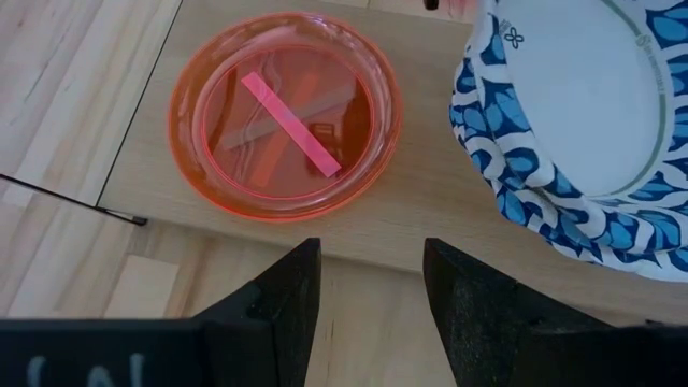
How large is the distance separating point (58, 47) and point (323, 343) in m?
0.351

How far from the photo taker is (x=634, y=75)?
224mm

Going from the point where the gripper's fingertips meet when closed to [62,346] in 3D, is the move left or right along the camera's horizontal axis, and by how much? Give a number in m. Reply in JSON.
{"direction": "left", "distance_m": 0.038}

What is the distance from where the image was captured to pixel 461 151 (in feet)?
0.784

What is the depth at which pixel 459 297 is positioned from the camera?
8.1 cm

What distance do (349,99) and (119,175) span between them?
0.164 m

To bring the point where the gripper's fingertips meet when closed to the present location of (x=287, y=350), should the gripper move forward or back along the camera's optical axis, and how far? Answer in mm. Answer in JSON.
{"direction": "back", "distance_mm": 44}

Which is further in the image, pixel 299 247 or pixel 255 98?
pixel 255 98

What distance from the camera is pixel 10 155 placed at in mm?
282

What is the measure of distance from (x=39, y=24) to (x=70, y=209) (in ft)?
0.635

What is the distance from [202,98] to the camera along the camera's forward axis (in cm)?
24.2

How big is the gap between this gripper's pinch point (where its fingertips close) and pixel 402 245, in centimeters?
11.3

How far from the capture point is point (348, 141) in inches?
9.32

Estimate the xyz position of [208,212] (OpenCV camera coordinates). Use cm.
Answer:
(-9.1, 1.0, 22.7)

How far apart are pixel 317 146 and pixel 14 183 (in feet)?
0.828

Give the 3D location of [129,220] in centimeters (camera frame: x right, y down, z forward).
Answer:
(-16.6, 1.8, 26.4)

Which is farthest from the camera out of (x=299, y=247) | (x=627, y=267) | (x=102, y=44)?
(x=102, y=44)

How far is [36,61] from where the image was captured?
31.0cm

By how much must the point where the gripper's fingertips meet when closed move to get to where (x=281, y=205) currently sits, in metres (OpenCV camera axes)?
(-0.051, -0.014, 0.109)

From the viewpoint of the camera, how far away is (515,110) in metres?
0.134

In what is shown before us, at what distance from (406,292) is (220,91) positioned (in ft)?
0.645

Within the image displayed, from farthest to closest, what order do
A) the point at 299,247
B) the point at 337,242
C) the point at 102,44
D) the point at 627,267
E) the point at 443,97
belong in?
1. the point at 102,44
2. the point at 443,97
3. the point at 337,242
4. the point at 627,267
5. the point at 299,247

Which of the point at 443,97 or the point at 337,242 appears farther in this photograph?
the point at 443,97

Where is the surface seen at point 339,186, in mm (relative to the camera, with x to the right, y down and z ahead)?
(-5, -7, 223)

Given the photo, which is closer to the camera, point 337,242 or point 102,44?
point 337,242

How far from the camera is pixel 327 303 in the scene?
0.822ft

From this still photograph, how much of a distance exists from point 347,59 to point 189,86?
0.112 m
